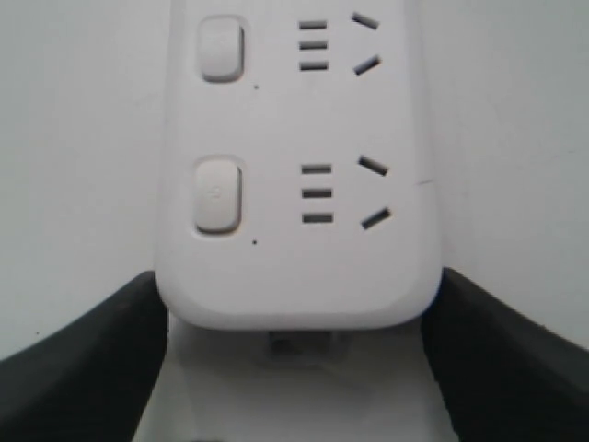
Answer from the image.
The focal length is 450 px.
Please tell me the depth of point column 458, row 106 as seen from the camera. The camera is separated from point column 458, row 106 by 14.6 cm.
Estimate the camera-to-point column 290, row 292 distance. Point column 290, row 292 sits 9.6 cm from the camera.
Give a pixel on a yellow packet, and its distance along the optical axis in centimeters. I can't see the yellow packet here.
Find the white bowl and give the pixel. I don't see the white bowl anywhere in the frame.
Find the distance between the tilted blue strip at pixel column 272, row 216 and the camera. The camera can't see the tilted blue strip from here.
